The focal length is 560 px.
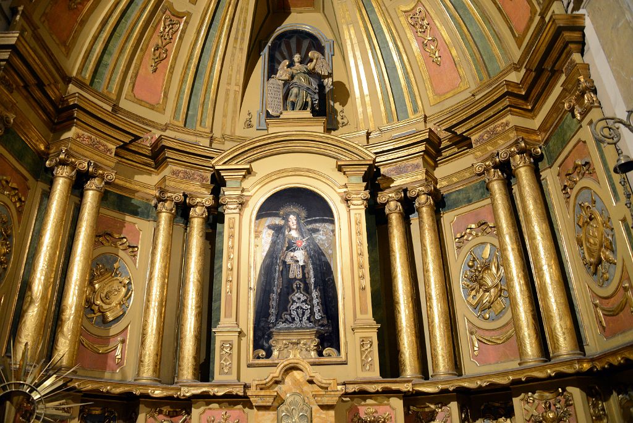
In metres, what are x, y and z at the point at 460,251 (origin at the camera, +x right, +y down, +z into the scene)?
(2.34, 0.65, 8.98)

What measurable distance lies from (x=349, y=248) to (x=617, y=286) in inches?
149

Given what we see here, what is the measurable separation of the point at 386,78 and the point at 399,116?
840mm

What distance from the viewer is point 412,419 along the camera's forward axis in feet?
25.9

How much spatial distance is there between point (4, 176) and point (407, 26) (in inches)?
292

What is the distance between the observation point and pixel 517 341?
7.61 meters

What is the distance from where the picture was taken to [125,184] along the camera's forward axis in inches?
366

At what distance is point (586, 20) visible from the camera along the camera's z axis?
6.81 meters

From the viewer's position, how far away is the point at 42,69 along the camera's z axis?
7.85m

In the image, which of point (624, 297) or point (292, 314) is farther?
point (292, 314)

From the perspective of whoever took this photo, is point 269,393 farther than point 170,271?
No

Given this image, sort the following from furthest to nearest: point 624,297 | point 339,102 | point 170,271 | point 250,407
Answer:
point 339,102, point 170,271, point 250,407, point 624,297

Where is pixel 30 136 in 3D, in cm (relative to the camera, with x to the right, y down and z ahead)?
(-408, -107, 792)

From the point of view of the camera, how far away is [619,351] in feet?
19.6

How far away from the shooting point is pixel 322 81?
10.8 m

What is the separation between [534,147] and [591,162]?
52.6 inches

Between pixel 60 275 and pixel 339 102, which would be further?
pixel 339 102

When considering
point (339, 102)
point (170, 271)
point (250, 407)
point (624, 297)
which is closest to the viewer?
point (624, 297)

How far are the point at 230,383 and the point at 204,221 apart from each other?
115 inches

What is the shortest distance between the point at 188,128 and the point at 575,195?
6.60 meters

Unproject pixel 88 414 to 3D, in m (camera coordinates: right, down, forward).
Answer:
(-3.05, 2.72, 7.42)

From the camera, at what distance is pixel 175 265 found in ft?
30.2

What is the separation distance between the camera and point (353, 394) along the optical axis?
25.1ft
